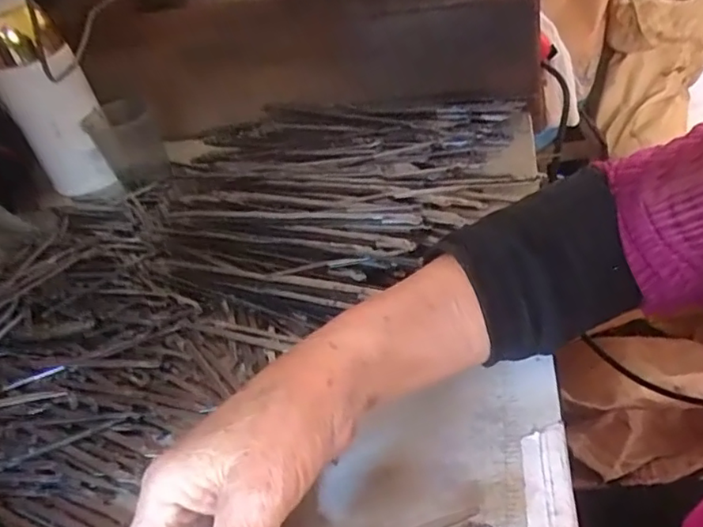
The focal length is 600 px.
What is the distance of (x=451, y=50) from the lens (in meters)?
0.57

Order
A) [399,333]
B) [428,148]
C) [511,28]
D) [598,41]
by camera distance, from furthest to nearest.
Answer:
1. [598,41]
2. [511,28]
3. [428,148]
4. [399,333]

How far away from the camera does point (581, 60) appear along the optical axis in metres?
1.51

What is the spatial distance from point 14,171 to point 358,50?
1.029ft

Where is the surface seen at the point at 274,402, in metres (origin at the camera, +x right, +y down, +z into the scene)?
(-0.029, 0.054, 0.233)

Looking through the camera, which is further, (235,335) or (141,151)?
(141,151)

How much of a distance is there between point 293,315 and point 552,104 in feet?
1.47

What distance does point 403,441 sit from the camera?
303 millimetres

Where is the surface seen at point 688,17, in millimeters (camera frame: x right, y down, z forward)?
(870, -634, 1528)

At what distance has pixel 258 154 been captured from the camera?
54.0 centimetres

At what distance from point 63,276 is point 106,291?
41 millimetres

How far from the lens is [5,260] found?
0.48m

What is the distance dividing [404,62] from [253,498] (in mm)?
449

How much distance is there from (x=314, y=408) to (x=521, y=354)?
0.434 ft

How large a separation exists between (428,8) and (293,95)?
16.4 cm

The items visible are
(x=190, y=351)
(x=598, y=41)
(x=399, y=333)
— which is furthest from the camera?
(x=598, y=41)

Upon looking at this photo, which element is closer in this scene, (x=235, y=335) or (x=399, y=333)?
(x=399, y=333)

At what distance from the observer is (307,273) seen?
0.40 meters

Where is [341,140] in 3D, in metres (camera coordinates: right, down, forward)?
(-0.007, -0.102, 0.517)

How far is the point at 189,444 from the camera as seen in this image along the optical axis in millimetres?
230

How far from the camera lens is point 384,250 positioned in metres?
0.39

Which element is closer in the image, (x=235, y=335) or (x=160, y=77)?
(x=235, y=335)

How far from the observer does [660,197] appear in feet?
0.95
